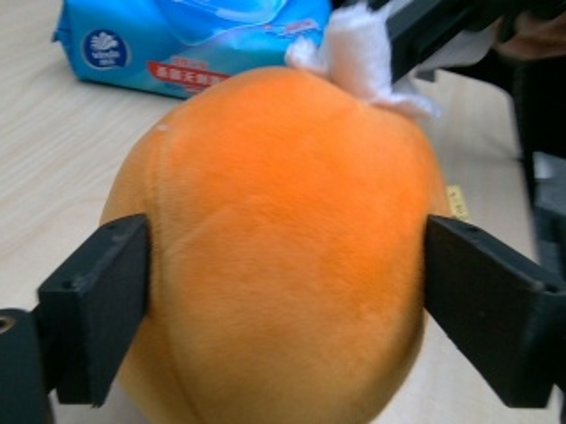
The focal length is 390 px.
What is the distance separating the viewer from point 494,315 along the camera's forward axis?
74 millimetres

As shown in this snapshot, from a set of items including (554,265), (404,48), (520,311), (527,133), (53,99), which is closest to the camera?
(520,311)

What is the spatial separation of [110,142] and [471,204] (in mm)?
245

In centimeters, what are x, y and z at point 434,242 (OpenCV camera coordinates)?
(3.4, 0.7, 8.9)

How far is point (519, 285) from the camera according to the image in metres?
0.069

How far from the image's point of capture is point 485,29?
15.2cm

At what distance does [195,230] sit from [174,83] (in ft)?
0.768

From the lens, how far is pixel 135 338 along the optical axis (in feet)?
0.263

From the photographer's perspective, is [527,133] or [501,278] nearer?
[501,278]

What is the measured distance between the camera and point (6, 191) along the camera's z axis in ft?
0.659

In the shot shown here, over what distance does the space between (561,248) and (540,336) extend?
145.6 cm

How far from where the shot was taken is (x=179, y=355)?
0.072m

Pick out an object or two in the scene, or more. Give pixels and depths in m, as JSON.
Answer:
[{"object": "plush toy", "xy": [275, 230], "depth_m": 0.075}, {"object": "wipe", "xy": [358, 48], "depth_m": 0.123}]

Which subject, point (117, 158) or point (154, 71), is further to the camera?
point (154, 71)

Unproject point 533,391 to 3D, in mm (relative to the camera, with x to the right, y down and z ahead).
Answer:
(44, 32, 71)

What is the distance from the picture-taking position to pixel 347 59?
0.126 m

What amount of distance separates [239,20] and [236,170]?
0.763 ft

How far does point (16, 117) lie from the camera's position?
9.71 inches
